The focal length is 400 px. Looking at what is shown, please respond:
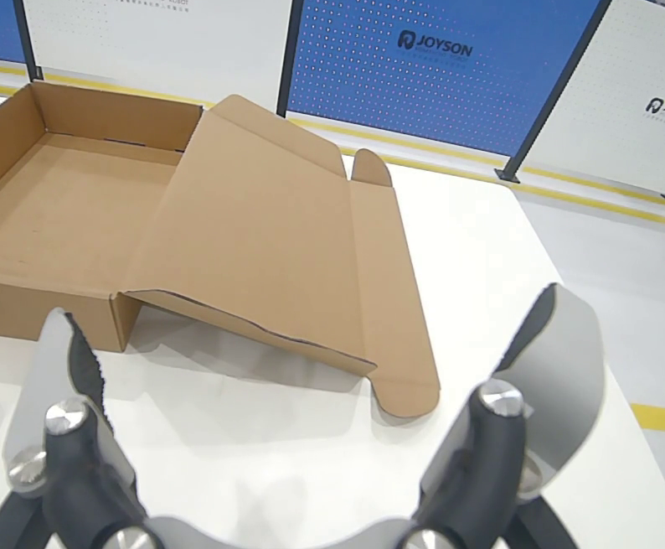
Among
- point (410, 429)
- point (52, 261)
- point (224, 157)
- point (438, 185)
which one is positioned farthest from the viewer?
point (438, 185)

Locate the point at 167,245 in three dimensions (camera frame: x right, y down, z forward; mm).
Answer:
(-128, -23, 303)

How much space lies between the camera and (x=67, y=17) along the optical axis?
6.576ft

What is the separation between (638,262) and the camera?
2.160 metres

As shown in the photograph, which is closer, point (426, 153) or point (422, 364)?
point (422, 364)

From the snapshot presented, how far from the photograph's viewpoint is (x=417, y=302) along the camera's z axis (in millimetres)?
415

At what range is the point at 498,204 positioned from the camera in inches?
23.67

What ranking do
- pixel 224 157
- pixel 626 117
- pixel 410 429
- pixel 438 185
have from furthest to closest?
pixel 626 117
pixel 438 185
pixel 224 157
pixel 410 429

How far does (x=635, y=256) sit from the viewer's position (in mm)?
2202

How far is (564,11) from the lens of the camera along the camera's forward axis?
204.3cm

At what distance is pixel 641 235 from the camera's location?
2398mm

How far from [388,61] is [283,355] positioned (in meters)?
2.266

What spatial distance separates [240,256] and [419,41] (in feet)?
7.330

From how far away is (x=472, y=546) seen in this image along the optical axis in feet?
0.207

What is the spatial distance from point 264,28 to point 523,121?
60.65 inches

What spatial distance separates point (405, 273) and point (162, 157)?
333mm

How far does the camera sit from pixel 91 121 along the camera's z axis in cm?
47.6

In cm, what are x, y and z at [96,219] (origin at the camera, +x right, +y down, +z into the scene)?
(-24.4, -5.8, 39.3)

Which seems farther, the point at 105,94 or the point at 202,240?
the point at 105,94

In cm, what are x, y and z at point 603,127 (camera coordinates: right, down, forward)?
(155.6, -84.1, 244.1)

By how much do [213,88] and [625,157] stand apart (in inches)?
98.09

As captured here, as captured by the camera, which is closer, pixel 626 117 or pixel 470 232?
pixel 470 232

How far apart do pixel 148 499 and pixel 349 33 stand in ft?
7.731
